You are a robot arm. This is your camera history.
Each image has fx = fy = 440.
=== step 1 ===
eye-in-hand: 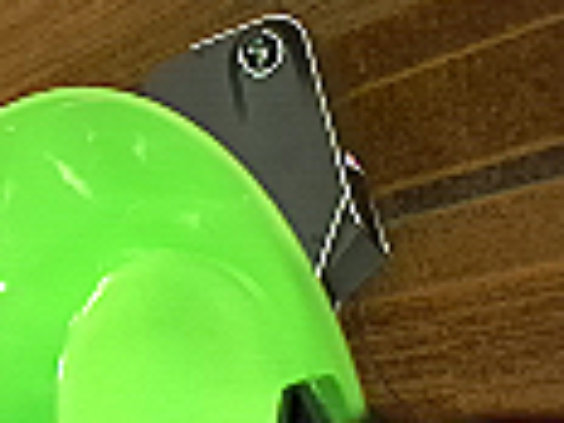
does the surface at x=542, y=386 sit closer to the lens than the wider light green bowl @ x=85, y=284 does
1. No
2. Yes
1.
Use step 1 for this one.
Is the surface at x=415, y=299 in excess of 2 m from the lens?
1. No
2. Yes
1.
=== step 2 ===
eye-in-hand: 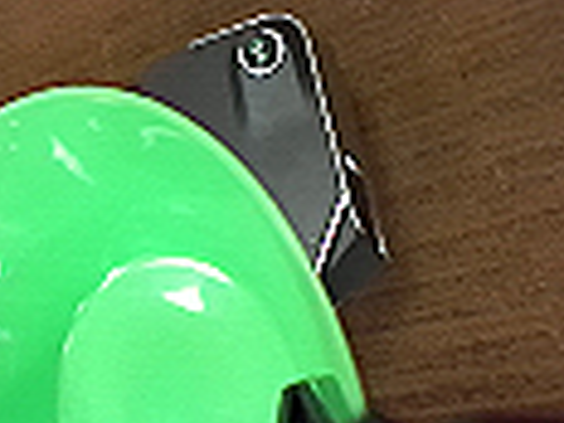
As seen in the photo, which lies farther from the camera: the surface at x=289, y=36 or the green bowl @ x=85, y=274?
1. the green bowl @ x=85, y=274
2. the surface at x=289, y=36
2.
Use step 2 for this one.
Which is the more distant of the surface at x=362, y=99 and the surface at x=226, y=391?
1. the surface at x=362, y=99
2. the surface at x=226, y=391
1.
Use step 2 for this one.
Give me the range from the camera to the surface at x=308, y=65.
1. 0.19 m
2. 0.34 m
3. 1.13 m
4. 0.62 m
4.
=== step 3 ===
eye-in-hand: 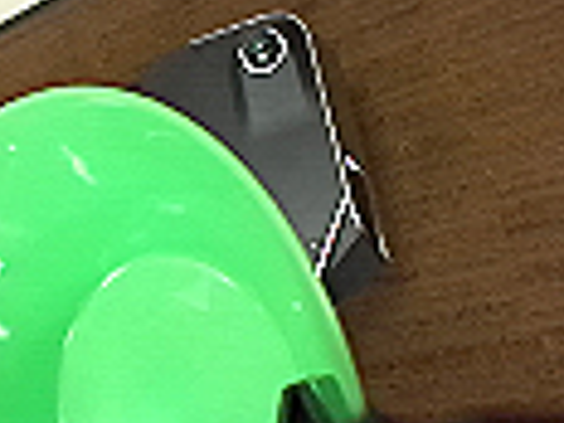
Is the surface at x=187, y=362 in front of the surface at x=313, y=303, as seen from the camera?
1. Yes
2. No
2.
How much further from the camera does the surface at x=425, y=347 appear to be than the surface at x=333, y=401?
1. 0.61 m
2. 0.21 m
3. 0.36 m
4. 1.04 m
1.
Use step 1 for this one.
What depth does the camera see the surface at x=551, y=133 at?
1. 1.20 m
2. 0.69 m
2.
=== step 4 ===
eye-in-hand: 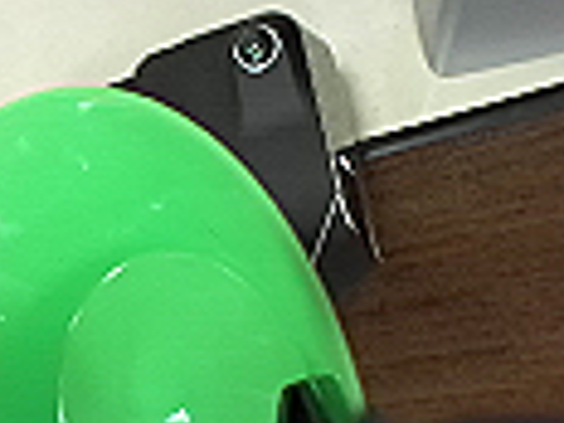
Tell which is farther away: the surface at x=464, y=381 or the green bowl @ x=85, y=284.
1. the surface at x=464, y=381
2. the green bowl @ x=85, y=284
1.
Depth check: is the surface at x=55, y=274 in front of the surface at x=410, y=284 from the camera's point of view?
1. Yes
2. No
1.
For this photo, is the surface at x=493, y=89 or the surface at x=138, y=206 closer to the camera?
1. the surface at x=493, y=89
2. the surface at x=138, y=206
2.
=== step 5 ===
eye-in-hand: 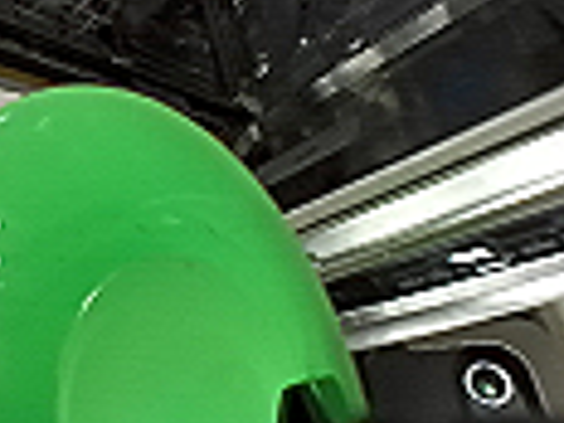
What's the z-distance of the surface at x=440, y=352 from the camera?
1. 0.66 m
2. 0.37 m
1.
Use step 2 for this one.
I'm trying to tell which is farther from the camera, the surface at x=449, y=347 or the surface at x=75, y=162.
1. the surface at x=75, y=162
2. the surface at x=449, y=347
2.
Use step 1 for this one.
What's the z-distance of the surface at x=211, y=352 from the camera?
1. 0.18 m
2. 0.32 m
1.
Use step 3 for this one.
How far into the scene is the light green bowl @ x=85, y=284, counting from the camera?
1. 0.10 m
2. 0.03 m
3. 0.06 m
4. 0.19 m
4.
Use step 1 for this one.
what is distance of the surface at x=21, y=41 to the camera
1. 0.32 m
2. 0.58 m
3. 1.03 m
3.
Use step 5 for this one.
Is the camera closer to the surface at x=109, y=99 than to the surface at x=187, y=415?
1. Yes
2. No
1.
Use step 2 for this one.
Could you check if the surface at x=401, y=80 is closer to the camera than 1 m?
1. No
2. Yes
2.
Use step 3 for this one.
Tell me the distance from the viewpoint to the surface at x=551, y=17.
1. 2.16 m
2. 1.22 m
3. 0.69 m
3.
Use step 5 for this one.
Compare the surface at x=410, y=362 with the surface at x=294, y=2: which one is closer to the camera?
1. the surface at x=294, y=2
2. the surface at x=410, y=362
2.
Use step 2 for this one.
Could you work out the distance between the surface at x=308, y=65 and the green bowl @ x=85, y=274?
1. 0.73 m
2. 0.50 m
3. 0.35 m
2.
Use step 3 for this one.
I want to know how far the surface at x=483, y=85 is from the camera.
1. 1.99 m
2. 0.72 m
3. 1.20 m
2.
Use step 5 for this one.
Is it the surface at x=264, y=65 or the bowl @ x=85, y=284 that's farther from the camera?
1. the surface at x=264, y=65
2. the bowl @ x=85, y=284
1.
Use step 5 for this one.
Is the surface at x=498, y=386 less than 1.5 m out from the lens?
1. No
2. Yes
2.
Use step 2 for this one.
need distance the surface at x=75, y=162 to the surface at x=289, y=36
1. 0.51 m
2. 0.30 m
1.
